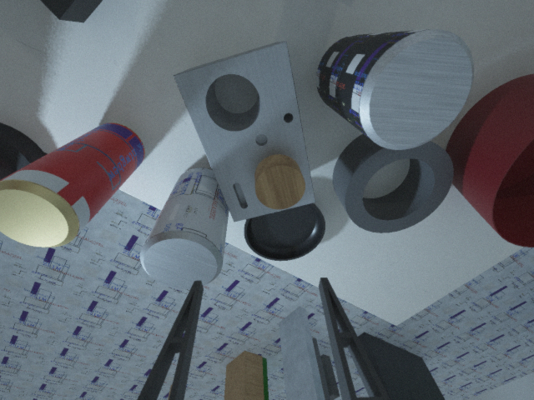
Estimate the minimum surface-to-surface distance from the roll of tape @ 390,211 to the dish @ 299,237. 2.6 centimetres
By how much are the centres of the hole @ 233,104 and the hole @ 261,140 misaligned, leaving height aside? 3.6 centimetres
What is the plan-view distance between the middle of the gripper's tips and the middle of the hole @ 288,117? 5.3 centimetres
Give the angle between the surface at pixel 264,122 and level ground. 0°
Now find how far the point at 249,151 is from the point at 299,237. 17.6 centimetres
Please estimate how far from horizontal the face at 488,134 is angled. 81°
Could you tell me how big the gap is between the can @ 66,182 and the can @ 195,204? 4.1 centimetres
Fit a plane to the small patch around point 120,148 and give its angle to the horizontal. 90°
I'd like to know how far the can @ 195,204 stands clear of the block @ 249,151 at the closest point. 0.5 centimetres
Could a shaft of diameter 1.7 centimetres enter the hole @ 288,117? no
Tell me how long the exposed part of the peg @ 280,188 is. 2.4 centimetres
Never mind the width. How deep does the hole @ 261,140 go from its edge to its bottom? 0.6 centimetres
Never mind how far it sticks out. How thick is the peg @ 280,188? 4.3 centimetres
